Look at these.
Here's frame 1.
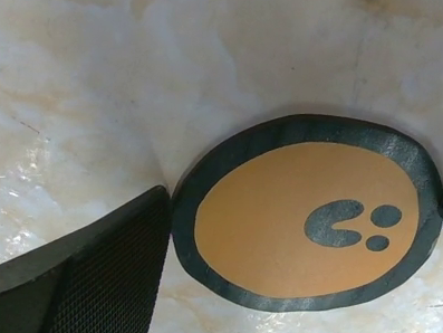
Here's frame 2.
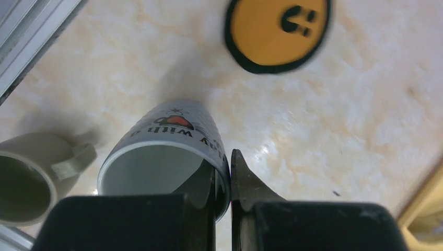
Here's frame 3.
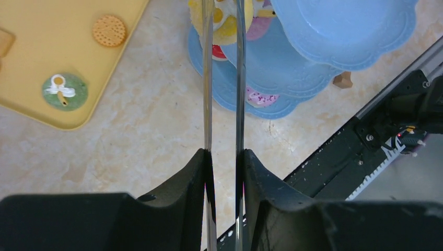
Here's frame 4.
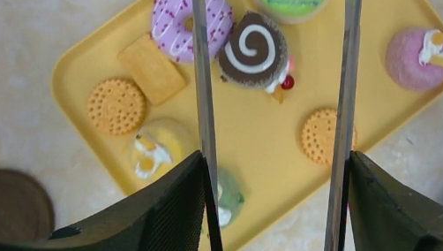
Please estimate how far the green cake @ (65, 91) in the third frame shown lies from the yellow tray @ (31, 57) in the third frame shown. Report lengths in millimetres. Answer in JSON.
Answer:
{"value_mm": 85}
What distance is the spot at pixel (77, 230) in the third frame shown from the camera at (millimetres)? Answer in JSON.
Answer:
{"value_mm": 30}
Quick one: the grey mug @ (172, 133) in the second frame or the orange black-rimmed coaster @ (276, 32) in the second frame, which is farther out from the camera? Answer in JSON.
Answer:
{"value": "orange black-rimmed coaster"}
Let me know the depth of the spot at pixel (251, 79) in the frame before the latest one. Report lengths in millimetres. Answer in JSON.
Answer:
{"value_mm": 303}
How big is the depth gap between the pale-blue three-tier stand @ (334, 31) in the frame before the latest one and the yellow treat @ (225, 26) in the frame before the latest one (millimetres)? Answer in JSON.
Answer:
{"value_mm": 32}
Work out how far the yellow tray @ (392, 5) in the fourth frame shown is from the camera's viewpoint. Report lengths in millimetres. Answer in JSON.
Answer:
{"value_mm": 317}
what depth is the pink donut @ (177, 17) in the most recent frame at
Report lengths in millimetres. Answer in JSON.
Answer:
{"value_mm": 308}
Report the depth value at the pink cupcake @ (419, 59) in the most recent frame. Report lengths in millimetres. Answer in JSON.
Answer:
{"value_mm": 288}
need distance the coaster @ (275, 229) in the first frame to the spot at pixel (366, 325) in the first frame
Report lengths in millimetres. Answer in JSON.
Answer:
{"value_mm": 64}
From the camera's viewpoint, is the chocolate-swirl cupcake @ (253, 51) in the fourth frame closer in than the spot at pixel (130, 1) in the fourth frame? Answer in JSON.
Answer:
{"value": true}
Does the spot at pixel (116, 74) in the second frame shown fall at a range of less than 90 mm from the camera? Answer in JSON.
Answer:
{"value": false}
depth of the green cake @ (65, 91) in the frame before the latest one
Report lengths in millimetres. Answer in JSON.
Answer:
{"value_mm": 311}
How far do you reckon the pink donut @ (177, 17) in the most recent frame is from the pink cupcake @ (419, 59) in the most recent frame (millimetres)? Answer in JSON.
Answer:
{"value_mm": 198}
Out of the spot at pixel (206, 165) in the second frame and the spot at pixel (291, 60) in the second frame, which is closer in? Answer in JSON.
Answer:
{"value": "spot at pixel (206, 165) in the second frame"}
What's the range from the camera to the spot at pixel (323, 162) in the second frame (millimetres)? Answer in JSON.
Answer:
{"value_mm": 230}
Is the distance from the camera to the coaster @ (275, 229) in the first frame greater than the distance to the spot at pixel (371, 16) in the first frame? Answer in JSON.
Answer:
{"value": true}
